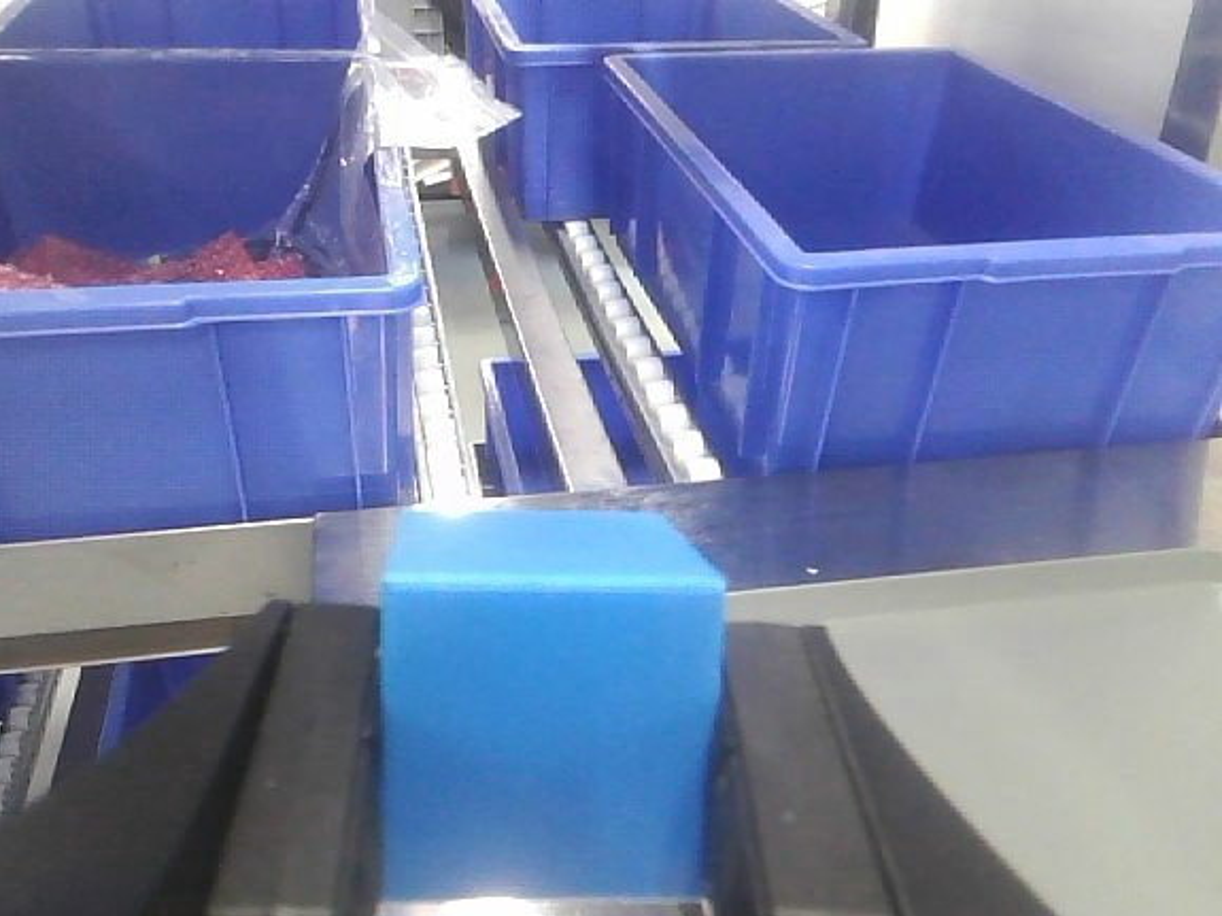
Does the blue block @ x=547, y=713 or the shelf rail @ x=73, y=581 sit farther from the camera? shelf rail
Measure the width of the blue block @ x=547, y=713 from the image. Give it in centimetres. 3.3
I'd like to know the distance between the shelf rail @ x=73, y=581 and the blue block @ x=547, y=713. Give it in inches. 22.1
